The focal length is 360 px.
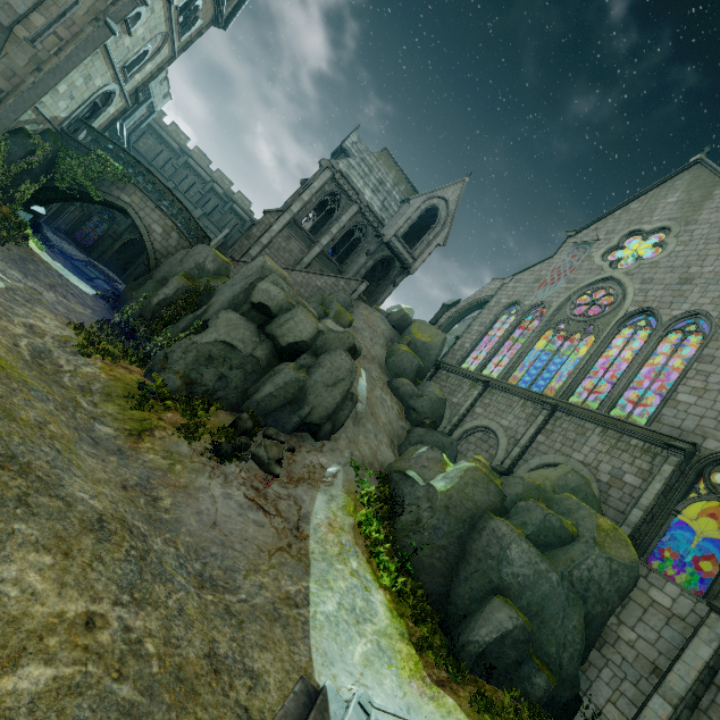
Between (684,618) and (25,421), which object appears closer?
(25,421)

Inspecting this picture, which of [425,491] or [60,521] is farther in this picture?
[425,491]

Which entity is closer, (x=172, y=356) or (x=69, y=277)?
(x=172, y=356)

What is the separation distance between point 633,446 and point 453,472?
7768 mm

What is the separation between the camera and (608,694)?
1090 centimetres

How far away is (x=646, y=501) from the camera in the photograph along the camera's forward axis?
13.6 metres

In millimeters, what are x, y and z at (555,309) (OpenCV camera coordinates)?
(12949, -3351, 24094)

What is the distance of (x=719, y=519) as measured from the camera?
54.0 ft

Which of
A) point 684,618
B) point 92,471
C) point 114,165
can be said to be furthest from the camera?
point 114,165

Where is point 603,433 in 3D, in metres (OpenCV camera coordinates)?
(11.09, 3.33, 16.60)

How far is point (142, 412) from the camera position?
1194cm

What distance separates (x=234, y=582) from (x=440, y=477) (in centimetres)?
914

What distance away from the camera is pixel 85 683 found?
13.7 feet

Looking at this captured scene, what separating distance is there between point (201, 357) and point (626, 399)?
36730 millimetres

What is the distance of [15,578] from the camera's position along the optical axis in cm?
455

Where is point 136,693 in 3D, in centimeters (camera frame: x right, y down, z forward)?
(-276, 412, 448)

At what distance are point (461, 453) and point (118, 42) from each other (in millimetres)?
29069

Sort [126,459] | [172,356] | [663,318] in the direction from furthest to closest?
[663,318], [172,356], [126,459]

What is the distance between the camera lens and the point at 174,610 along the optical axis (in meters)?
6.08

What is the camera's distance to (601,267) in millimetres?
23838

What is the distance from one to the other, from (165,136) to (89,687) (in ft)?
159

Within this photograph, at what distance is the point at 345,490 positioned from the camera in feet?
45.5

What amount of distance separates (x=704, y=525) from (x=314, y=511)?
17998 mm
